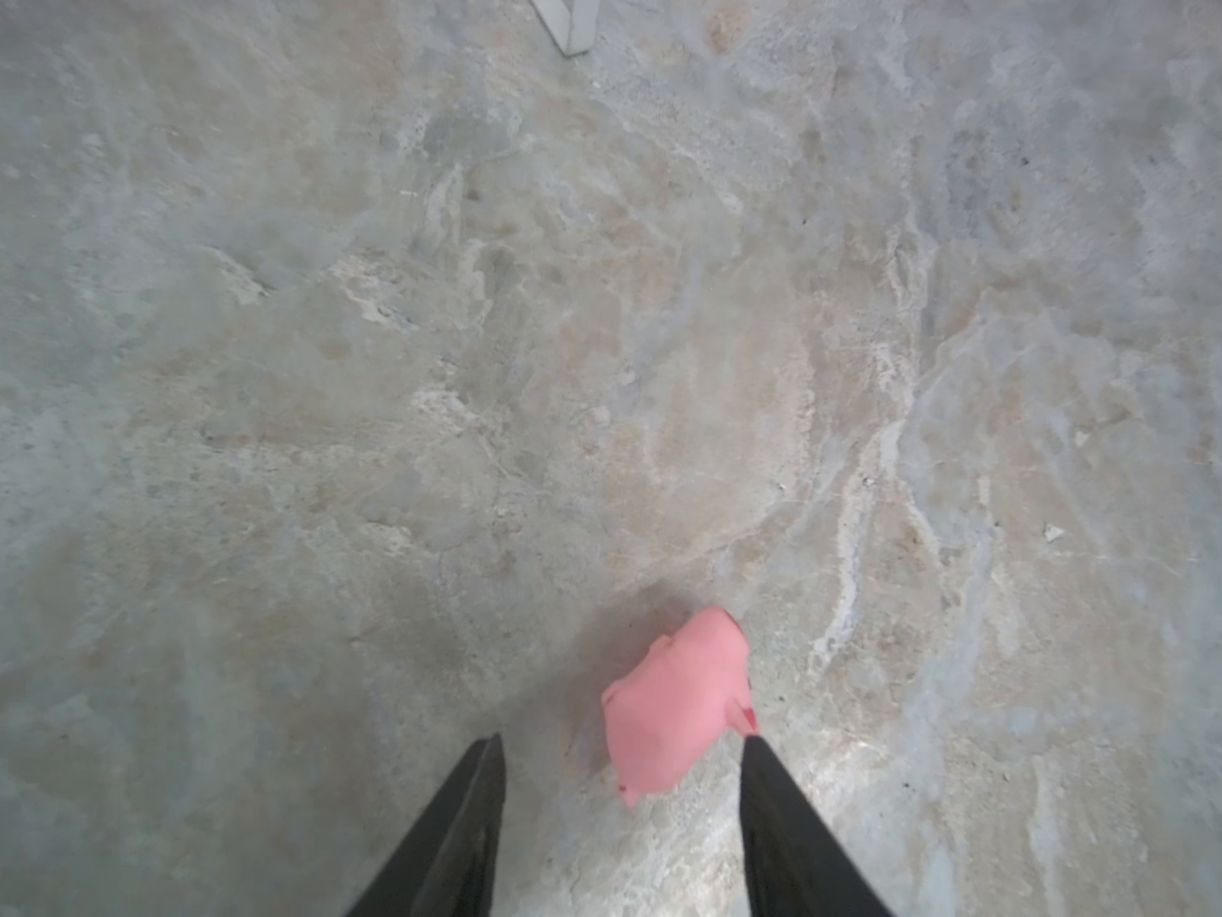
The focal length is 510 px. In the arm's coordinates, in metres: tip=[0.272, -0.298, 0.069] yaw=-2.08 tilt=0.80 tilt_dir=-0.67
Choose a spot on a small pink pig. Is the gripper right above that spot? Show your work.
Small pink pig: at (675, 708)
Spot straight below the gripper: (588, 718)
Gap right in the image ≈ 0.020 m
Gap up in the image ≈ 0.004 m
Image right, in the arm's axes = (cos(yaw), sin(yaw)) = (cos(-2.08), sin(-2.08)) = (-0.487, -0.873)
Image up, in the arm's axes = (-sin(yaw), cos(yaw)) = (0.873, -0.487)
Move = gap right * image right + gap up * image up = 0.020 * (-0.487, -0.873) + 0.004 * (0.873, -0.487) = (-0.006, -0.019) m
Target = tip + move = (0.272, -0.298) + (-0.006, -0.019) = (0.266, -0.317) m
Length of the move = sqrt((-0.006)^2 + (-0.019)^2) = 0.01992 m
Lined up (within 0.02 m)? 0.01992 < 0.02, so yes
